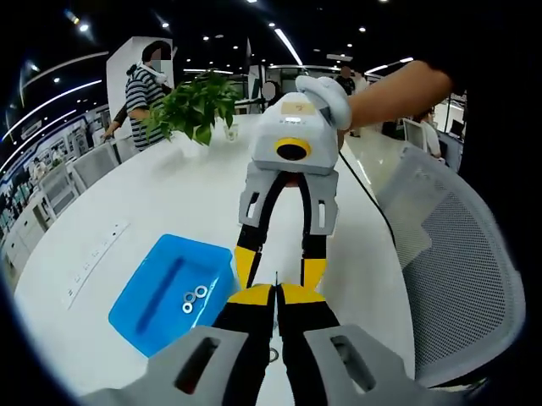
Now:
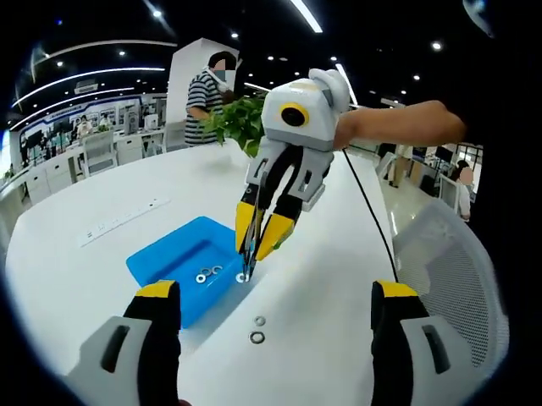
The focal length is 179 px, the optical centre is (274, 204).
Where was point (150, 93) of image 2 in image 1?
[93, 109]
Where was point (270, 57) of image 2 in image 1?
[206, 38]
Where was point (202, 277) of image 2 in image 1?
[189, 306]
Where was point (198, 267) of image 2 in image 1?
[181, 294]
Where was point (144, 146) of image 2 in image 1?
[98, 165]
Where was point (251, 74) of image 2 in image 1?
[188, 60]
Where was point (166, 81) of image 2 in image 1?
[105, 91]
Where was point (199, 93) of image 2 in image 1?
[138, 93]
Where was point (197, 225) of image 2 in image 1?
[165, 246]
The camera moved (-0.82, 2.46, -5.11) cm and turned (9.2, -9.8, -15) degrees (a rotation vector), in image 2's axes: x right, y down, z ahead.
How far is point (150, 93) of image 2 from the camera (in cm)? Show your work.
Match in image 1: (93, 109)
Lens distortion: too large to triangulate
Depth by eye ≈ 341.1 cm
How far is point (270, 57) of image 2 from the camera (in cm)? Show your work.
Match in image 1: (206, 38)
Lens distortion: too large to triangulate
Depth by eye ≈ 333.5 cm
